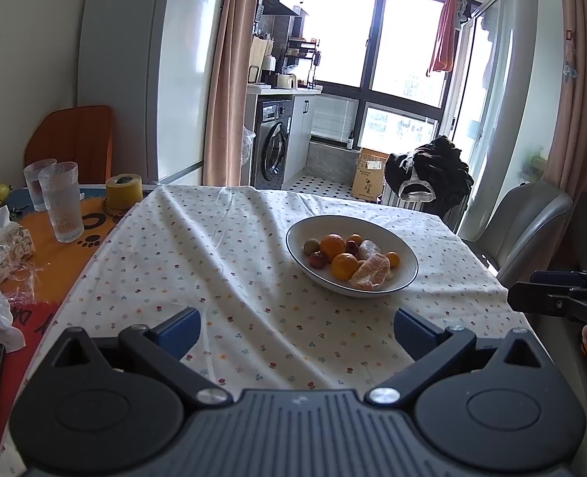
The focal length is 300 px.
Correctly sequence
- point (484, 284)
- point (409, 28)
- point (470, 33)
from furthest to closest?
1. point (409, 28)
2. point (470, 33)
3. point (484, 284)

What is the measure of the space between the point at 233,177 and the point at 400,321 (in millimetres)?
1442

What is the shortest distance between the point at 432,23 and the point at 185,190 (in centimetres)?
282.9

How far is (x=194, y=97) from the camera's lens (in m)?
1.079

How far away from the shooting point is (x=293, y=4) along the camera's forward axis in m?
1.775

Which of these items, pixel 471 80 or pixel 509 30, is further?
pixel 471 80

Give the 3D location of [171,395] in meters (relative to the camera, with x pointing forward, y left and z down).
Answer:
(0.056, 0.028, 0.036)

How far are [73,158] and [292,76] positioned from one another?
5.539 ft

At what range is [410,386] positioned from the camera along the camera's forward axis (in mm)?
61

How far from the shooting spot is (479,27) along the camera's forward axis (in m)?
1.512

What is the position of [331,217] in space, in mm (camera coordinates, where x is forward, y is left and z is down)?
(516, -66, -38)

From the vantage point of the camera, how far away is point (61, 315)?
10.53 inches

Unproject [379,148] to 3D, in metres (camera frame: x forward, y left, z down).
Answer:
(2.849, -0.883, -0.928)

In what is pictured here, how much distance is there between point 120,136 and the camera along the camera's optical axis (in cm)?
96.8

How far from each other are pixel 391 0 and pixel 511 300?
3117mm

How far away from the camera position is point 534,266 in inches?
40.66

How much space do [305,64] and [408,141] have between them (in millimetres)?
1302

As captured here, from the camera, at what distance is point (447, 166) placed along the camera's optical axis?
4.001ft

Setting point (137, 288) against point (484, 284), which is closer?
point (137, 288)

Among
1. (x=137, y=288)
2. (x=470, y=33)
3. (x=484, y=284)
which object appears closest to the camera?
(x=137, y=288)

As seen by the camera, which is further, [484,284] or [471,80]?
[471,80]

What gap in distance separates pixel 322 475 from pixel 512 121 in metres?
1.546

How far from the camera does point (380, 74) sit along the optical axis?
8.091 ft
